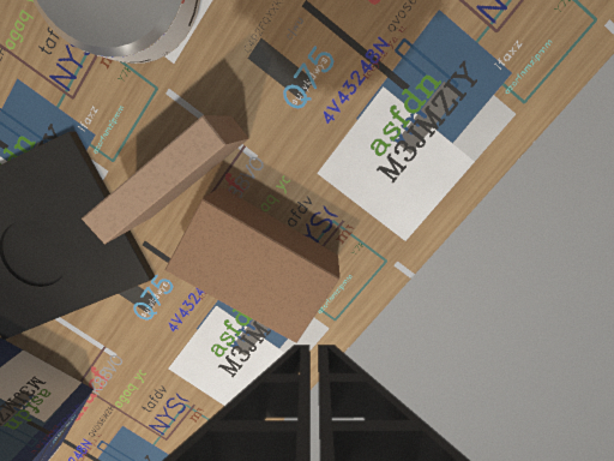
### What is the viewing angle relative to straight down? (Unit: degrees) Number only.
15

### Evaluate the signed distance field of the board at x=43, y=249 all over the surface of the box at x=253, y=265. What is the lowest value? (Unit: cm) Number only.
3.1

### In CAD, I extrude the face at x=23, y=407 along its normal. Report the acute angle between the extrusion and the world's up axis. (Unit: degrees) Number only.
90

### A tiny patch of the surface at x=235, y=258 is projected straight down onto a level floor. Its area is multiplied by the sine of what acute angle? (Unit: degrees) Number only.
90

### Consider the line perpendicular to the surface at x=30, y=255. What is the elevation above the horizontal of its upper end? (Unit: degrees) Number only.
90

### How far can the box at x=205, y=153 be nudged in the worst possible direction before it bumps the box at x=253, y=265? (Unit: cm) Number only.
1.2

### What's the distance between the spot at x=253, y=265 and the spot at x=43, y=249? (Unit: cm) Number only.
15.7

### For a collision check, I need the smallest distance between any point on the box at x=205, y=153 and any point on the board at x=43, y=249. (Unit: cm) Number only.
1.5

